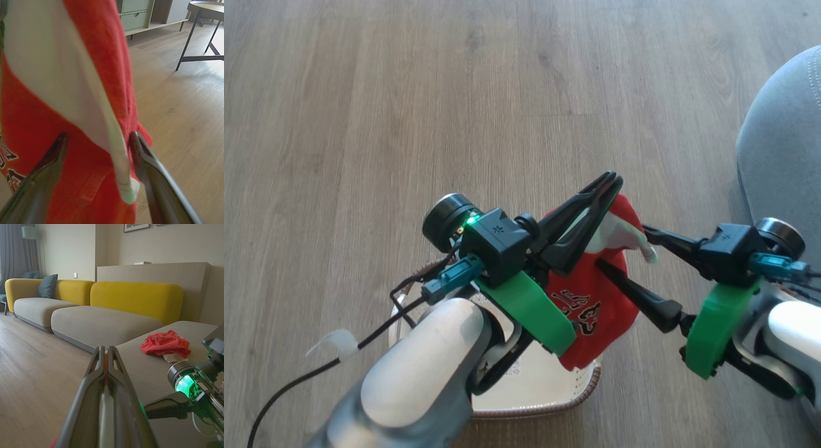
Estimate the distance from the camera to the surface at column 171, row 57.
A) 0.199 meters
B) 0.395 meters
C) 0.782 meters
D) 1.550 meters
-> D)
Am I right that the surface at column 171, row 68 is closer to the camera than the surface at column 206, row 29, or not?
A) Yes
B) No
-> A)
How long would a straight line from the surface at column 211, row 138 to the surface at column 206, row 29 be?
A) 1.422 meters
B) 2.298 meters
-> B)
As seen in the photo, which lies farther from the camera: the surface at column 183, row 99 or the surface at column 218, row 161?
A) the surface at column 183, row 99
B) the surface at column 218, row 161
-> A)
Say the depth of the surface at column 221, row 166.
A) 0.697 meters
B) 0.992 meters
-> A)
